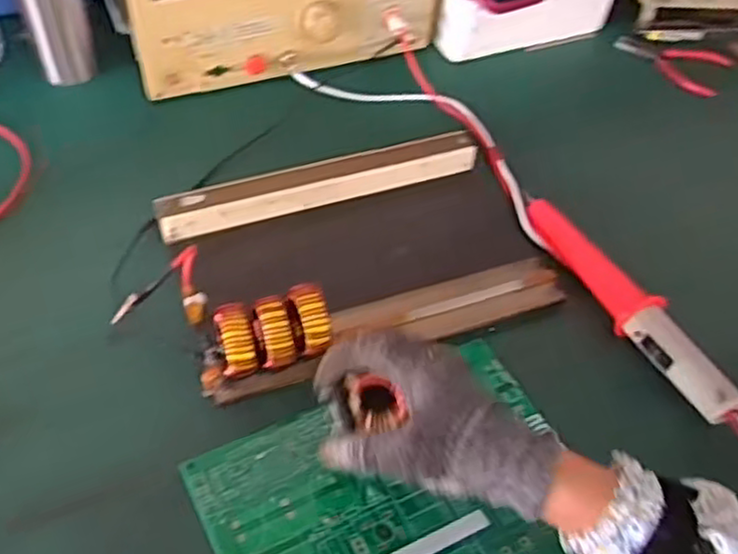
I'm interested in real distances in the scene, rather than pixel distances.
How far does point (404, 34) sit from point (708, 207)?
1.251ft

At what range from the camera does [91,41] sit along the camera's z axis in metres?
0.740

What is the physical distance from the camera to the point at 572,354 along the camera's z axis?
576mm

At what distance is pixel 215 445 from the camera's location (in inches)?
19.43

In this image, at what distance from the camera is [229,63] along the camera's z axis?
0.739 metres

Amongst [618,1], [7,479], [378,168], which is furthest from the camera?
[618,1]

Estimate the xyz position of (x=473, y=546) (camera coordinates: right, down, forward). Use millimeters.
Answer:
(68, 179, 458)

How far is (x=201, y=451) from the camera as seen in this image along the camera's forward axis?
490 millimetres

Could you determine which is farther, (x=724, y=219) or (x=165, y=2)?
(x=724, y=219)

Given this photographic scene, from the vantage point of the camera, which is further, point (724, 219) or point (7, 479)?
point (724, 219)

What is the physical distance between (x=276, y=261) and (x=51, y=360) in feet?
0.636

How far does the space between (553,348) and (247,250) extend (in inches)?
10.34

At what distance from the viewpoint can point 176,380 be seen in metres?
0.520

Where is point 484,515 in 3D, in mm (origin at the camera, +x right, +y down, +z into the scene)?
(77, 163, 471)

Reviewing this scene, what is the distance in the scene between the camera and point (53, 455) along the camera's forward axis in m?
0.490

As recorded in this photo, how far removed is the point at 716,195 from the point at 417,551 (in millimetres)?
554

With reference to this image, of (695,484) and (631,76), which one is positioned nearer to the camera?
(695,484)

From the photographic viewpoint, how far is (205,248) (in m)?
0.578

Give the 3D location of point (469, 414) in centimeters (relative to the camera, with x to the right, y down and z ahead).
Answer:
(5.2, 7.4, 37.1)

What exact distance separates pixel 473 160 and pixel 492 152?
1.93 inches

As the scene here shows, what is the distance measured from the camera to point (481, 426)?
0.366 meters

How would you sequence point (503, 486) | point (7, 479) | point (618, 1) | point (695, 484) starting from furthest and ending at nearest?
point (618, 1) → point (7, 479) → point (695, 484) → point (503, 486)

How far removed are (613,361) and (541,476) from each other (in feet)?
0.762
